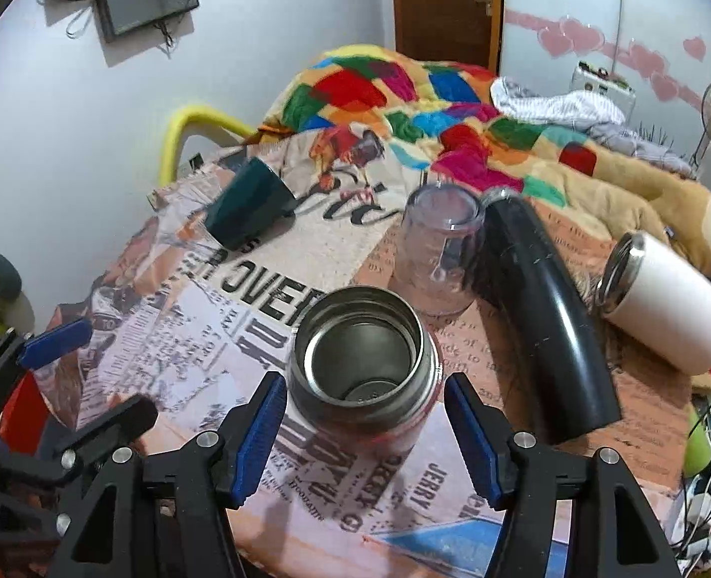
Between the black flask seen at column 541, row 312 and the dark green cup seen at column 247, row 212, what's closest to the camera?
black flask

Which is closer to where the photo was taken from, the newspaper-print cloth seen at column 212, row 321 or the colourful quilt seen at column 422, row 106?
newspaper-print cloth

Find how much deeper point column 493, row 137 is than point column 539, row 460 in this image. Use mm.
509

